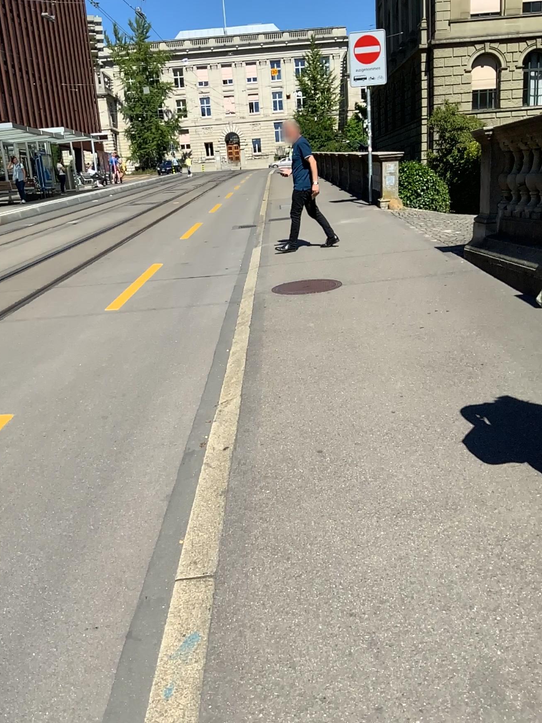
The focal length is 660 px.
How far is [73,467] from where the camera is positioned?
3.46m

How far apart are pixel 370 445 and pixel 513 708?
1.58 m

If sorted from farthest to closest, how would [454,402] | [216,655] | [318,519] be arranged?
[454,402]
[318,519]
[216,655]

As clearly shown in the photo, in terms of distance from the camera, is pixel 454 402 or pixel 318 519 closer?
pixel 318 519

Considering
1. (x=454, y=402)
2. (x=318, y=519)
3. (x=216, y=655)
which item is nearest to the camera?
(x=216, y=655)

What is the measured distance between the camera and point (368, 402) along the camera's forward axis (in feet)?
12.0

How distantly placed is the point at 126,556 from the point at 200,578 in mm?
438

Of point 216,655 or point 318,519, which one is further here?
point 318,519

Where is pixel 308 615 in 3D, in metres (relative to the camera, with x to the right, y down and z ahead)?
(0.12, 0.79, 2.04)

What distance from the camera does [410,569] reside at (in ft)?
7.23

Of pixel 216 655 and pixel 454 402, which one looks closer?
pixel 216 655

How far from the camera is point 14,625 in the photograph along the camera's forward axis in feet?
7.48

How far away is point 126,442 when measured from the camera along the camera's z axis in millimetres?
3717

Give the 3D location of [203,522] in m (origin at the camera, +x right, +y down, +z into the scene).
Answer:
(-0.27, 0.65, 2.65)

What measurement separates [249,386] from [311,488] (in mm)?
1347

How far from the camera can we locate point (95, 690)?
1953 mm

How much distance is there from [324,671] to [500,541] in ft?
2.76

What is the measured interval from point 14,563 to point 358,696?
1.56m

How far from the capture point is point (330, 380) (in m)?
4.01

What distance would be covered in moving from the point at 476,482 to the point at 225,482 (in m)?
1.07

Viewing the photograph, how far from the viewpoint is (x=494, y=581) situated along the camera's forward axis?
2.10 m

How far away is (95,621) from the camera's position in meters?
2.25

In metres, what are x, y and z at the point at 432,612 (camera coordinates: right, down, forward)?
(0.49, 0.76, 2.00)
